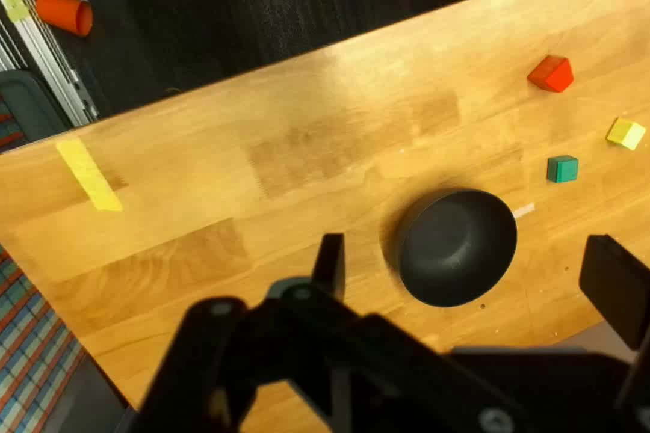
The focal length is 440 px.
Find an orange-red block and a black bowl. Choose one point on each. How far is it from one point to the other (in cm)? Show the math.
Orange-red block: at (551, 76), depth: about 58.0 cm
Black bowl: at (458, 233), depth: about 66.0 cm
Gap in the image plane: about 23.7 cm
Depth gap = 66.0 - 58.0 = 8.0 cm
Total distance = sqrt(gap in the image plane^2 + depth gap^2) = sqrt(23.7^2 + 8.0^2) = 25.0 cm
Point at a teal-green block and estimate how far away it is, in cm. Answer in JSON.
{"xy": [562, 164], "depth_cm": 65.0}
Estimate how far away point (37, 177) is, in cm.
48.5
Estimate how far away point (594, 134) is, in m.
0.67
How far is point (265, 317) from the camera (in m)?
0.11
